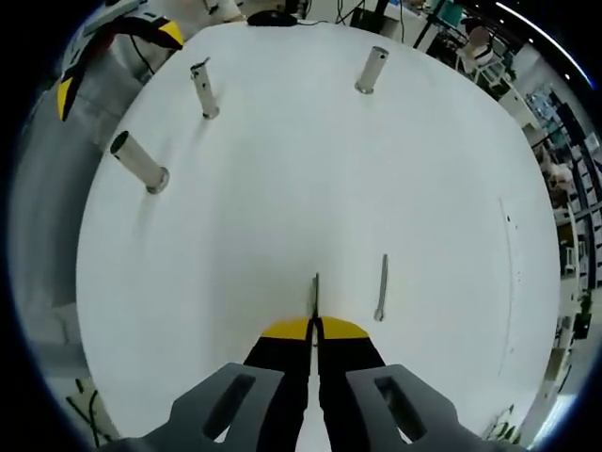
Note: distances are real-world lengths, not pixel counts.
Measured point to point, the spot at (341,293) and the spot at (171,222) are 14.7 cm apart.
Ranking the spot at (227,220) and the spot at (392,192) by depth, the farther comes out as the spot at (392,192).
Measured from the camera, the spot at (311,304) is 13.7 cm away.
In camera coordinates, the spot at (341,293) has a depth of 14.2 cm.
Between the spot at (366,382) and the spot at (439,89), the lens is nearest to the spot at (366,382).
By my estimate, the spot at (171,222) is 13.5 cm from the camera.
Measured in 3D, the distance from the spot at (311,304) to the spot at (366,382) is 9.0 cm.
